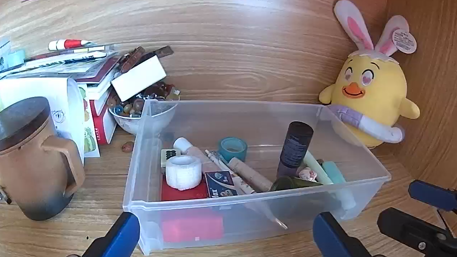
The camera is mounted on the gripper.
> For a two-finger grasp, how wide is the white tape roll at (183, 171)?
1: 8 centimeters
2: 17 centimeters
3: 4 centimeters
4: 37 centimeters
3
> Which would the camera see as farther away: the white tape roll at (183, 171) or the teal tape roll at (231, 146)?
1: the white tape roll
2: the teal tape roll
2
> how far between the teal tape roll at (231, 146) and the yellow plush chick at (367, 96)
1: 24 centimeters
2: 11 centimeters
1
> As seen in the photo, which lies farther from the camera: the brown mug at (37, 166) or the yellow plush chick at (367, 96)?
1: the brown mug
2: the yellow plush chick
2
